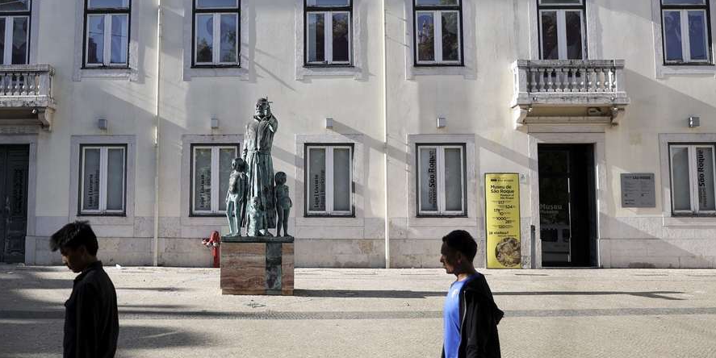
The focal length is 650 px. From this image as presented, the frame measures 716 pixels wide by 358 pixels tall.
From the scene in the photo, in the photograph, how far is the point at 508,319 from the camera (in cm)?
948

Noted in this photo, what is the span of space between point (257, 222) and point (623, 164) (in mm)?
10811

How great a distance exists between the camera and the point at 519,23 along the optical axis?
59.8ft

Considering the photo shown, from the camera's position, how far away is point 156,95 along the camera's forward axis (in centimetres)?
1726

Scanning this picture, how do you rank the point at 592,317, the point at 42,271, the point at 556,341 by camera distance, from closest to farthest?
the point at 556,341
the point at 592,317
the point at 42,271

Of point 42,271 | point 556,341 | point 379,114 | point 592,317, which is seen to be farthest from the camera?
point 379,114

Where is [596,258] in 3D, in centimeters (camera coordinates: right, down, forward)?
(619, 210, 1790)

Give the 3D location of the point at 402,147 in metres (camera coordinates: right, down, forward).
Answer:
(1.14, -0.83, 17.57)

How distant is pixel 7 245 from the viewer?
16.8 m

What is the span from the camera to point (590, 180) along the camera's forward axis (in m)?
18.4

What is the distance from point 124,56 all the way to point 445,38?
8.88 meters

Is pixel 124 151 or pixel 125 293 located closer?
pixel 125 293

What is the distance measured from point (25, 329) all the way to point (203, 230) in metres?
9.20

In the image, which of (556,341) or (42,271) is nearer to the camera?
(556,341)

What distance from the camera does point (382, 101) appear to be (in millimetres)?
17673

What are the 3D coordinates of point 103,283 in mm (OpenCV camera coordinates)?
(-1374, 566, 3364)

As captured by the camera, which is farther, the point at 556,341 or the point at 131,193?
the point at 131,193

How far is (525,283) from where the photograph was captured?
14083 millimetres

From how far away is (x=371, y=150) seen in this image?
57.5 feet

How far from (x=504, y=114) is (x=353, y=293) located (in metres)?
7.94

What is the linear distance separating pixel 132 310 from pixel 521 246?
11.1 metres

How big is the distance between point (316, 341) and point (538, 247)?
36.7 ft

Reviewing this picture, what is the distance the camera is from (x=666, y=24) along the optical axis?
18593mm
